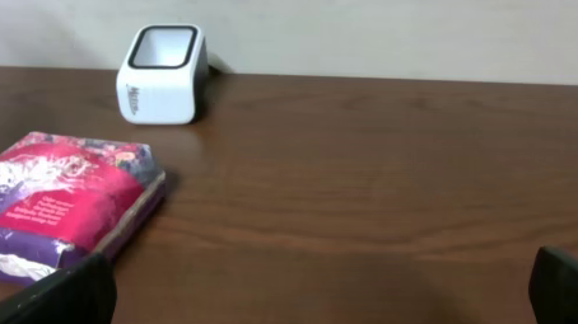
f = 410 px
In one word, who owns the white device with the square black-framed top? Unknown
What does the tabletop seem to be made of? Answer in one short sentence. It seems to be made of dark brown wood.
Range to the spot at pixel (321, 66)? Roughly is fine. 59 cm
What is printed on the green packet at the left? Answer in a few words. The packet is pink and purple, not green.
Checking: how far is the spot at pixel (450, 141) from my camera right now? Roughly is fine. 44 cm
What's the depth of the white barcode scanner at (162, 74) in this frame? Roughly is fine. 46 cm
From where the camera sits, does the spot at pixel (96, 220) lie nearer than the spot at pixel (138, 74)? Yes
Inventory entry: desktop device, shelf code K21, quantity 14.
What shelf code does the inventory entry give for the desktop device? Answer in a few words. Shelf code K21
